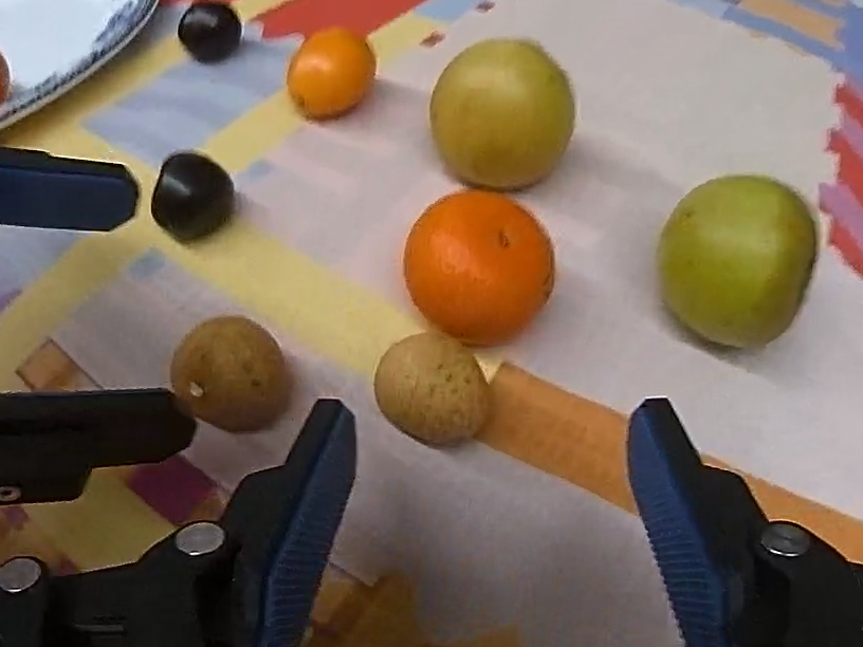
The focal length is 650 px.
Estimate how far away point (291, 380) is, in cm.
16.4
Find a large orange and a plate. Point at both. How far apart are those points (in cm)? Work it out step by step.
Large orange: at (478, 257), depth ≈ 15.9 cm
Plate: at (55, 14), depth ≈ 29.2 cm
Gap in the image plane ≈ 27.7 cm
Depth gap = 29.2 − 15.9 = 13.3 cm
Straight-line distance = √(gap in the image plane² + depth gap²) = √(27.7² + 13.3²) = 30.7 cm
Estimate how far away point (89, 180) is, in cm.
13.2
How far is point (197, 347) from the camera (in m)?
0.140
